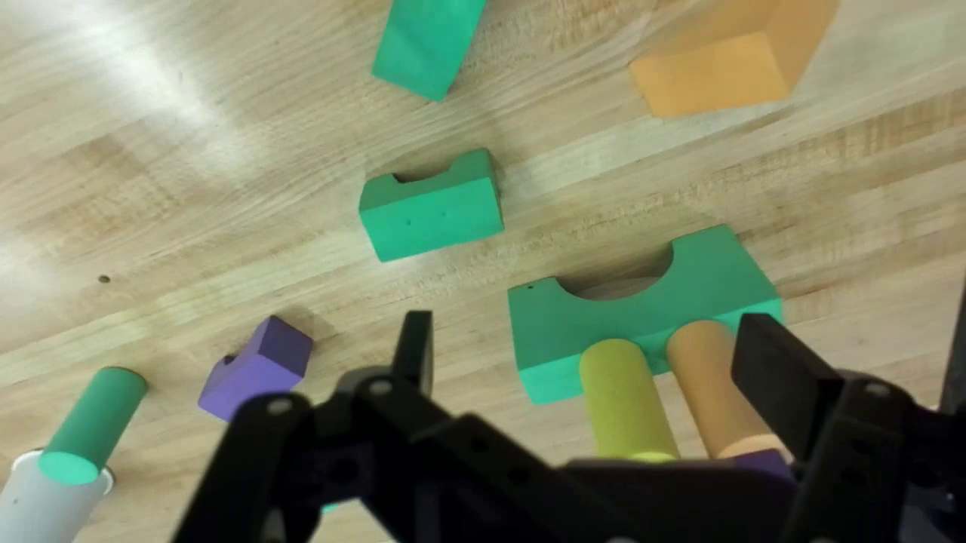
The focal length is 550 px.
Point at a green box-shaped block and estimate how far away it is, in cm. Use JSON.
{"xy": [431, 25], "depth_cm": 24.1}
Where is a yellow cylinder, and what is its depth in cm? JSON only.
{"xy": [629, 419], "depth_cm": 27.4}
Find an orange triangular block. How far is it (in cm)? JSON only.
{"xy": [729, 65], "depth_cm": 26.2}
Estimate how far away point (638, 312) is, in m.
0.328
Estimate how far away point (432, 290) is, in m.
0.382
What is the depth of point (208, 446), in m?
0.479
